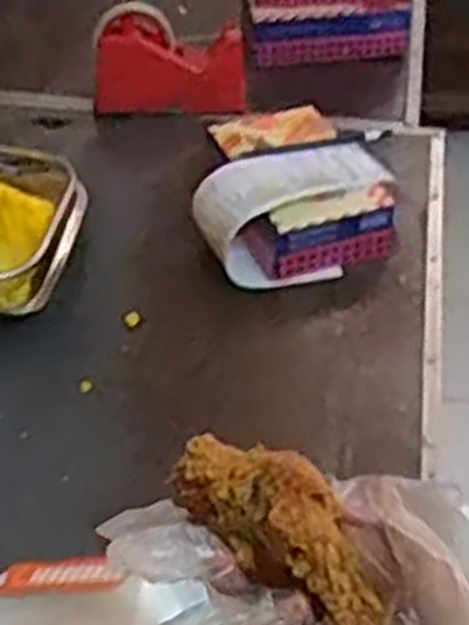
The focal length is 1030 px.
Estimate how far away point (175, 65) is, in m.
1.075
